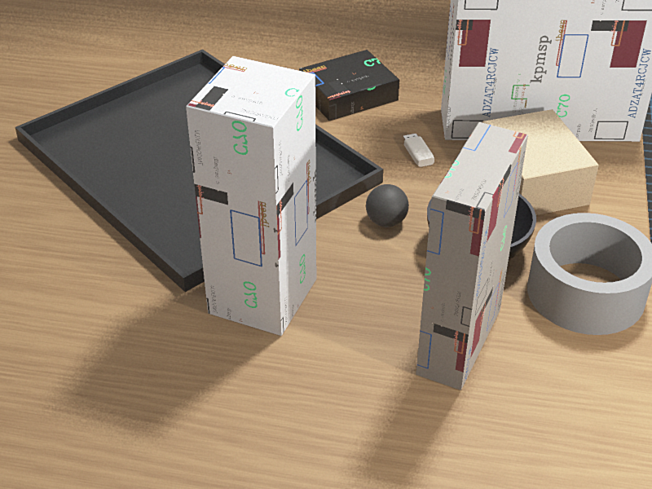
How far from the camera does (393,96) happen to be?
1.100 m

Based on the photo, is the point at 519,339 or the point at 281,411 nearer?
the point at 281,411

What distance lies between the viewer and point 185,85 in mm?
1124

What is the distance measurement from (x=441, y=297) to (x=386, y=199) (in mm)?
194

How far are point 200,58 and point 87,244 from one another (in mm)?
318

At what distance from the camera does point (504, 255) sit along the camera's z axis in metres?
0.806

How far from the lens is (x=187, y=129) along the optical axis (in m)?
1.061

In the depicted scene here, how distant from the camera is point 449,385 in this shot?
801mm

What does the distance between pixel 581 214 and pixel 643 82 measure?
19.9cm

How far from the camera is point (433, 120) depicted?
1080 millimetres

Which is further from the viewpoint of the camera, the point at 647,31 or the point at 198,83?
the point at 198,83

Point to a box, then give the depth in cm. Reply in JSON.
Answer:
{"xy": [552, 162], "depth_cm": 94.3}

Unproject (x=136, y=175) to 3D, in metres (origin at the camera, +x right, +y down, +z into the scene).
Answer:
(-0.186, -0.068, 1.002)

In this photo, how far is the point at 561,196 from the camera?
0.954 meters

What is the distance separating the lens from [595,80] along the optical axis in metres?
1.003

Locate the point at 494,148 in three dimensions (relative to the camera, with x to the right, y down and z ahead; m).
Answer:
(0.121, -0.069, 0.732)

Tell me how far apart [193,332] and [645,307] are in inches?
15.07
